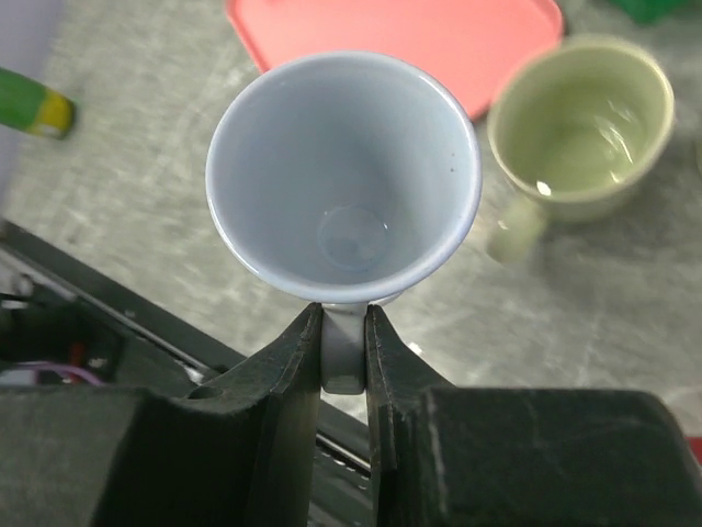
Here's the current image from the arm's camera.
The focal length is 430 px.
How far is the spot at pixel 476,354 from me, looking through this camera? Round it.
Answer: 32 cm
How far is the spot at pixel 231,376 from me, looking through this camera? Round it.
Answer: 9 cm
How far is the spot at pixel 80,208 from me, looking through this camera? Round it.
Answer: 56 cm
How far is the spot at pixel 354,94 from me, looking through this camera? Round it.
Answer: 15 cm
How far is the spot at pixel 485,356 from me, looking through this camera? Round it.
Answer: 31 cm
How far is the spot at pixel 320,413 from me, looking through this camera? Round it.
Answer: 37 cm
